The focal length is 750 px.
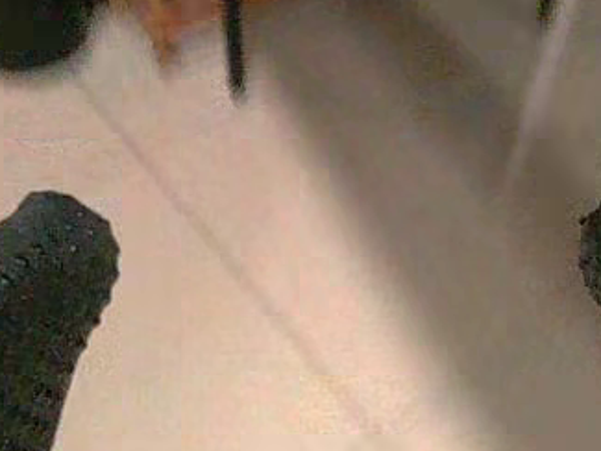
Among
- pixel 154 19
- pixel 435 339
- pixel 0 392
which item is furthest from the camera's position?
pixel 154 19

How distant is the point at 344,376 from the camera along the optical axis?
83.0 cm

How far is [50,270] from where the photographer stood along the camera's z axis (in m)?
0.08

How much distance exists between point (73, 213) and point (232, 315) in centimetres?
78.4

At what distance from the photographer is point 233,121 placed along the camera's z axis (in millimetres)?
1053

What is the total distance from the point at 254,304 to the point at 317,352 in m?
0.09

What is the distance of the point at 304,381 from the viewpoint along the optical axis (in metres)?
0.83

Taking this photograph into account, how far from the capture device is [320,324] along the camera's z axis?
0.86 metres

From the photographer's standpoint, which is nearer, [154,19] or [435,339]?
[435,339]

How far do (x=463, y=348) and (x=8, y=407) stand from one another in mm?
810

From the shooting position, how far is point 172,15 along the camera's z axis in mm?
1104

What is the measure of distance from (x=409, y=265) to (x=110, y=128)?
459 millimetres

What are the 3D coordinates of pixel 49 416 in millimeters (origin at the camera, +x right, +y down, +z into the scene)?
(-28, 21, 85)

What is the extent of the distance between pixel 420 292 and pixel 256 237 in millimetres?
210

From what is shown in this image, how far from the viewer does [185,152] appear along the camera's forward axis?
1015mm

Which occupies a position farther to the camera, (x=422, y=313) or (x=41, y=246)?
(x=422, y=313)

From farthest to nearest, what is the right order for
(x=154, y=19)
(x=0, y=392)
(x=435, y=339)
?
(x=154, y=19), (x=435, y=339), (x=0, y=392)

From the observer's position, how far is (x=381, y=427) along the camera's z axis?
2.608 feet

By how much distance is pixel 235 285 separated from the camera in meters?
0.89

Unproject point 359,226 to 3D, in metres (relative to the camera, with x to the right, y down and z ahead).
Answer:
(0.074, 0.000, 0.938)

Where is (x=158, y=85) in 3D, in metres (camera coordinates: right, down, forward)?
(-0.211, -0.207, 1.099)

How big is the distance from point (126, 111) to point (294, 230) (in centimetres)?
32.2

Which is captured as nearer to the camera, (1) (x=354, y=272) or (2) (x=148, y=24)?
(1) (x=354, y=272)
